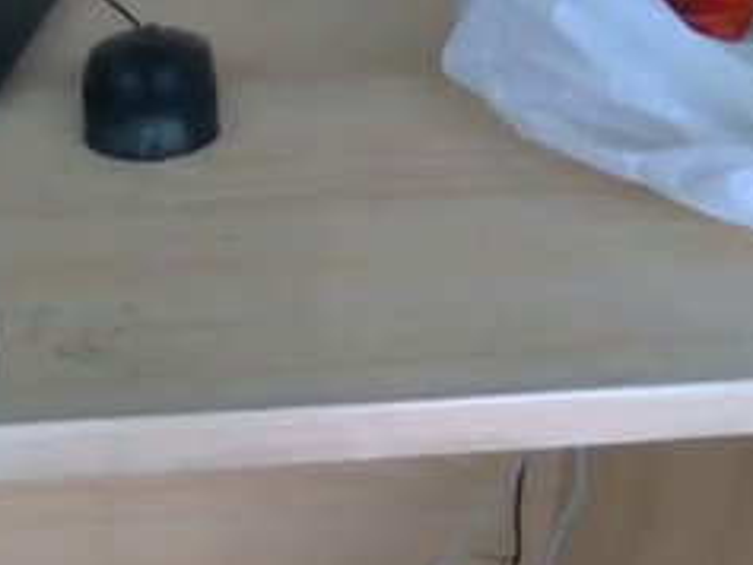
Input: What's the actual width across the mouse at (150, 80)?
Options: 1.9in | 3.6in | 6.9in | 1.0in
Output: 1.9in
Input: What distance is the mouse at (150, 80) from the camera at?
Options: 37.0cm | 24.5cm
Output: 37.0cm
